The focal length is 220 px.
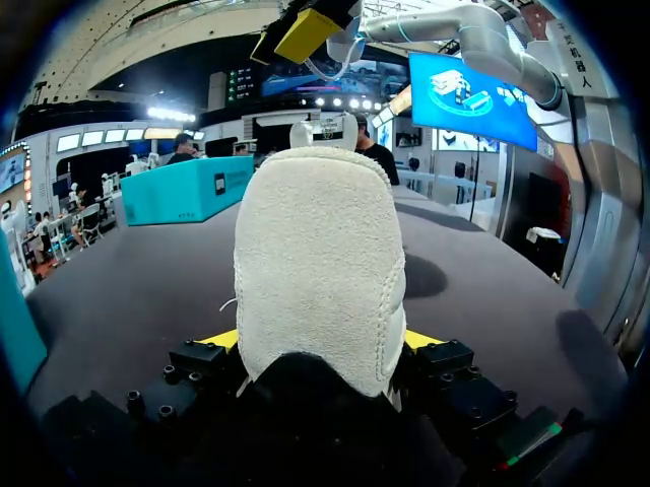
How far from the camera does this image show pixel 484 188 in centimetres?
193.8

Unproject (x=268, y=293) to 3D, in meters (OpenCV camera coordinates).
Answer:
(-0.017, 0.014, 0.063)

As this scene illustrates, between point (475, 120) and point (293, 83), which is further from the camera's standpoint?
point (293, 83)

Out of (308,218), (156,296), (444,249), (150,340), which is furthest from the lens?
(444,249)

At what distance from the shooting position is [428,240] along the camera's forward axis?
32.8cm

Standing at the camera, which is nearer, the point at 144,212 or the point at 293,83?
the point at 144,212

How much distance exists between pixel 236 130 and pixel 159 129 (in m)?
2.324

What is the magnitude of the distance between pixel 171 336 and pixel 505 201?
202.9 cm

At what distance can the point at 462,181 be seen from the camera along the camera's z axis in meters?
2.078

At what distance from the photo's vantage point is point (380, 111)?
15.612 ft

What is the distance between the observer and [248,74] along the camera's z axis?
13.369 ft

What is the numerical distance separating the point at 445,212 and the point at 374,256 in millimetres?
576

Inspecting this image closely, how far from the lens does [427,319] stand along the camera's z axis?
0.161m

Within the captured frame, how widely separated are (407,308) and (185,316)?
199mm

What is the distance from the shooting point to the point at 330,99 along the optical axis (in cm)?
465.1

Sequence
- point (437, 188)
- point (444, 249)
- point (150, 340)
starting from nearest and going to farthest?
point (150, 340)
point (444, 249)
point (437, 188)

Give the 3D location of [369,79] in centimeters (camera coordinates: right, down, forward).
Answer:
(122.1, -447.4, 428.6)

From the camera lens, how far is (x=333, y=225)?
62 millimetres

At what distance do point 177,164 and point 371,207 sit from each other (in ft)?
1.558

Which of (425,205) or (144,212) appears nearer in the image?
(144,212)

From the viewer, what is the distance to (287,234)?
0.206 feet

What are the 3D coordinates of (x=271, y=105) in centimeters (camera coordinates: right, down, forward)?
(-134.3, -376.7, 460.2)

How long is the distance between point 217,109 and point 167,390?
6584 mm
